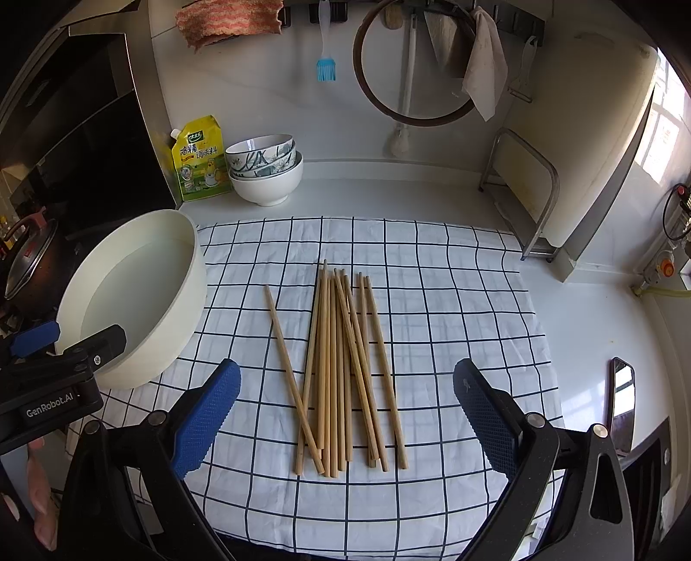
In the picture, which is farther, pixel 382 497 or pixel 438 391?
pixel 438 391

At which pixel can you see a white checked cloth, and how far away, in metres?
(454,311), 0.319 metres

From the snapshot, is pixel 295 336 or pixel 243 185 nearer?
pixel 295 336

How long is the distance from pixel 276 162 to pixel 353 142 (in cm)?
17.7

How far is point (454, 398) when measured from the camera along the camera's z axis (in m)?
0.25

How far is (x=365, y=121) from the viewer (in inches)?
16.51

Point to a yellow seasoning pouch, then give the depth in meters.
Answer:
(201, 160), 0.440 meters

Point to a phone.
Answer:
[622,397]

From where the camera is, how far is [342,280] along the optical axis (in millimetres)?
345

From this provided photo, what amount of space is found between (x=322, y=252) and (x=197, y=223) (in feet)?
0.90

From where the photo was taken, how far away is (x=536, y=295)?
0.34 m

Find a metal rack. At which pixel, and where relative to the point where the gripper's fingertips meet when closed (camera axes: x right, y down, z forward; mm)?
[523,194], offset (299, -207, 228)

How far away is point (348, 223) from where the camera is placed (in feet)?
1.26

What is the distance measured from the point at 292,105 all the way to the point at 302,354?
428 millimetres

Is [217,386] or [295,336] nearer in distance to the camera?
[217,386]

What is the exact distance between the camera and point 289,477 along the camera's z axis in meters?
0.21

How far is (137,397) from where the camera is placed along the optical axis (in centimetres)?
24.0

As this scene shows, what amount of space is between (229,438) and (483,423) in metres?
0.25

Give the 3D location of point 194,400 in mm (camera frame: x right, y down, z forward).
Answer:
(-52, 36, 74)

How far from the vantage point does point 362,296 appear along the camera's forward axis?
32.8cm

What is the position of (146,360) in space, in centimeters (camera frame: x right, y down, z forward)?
(-21.4, 7.1, 21.7)
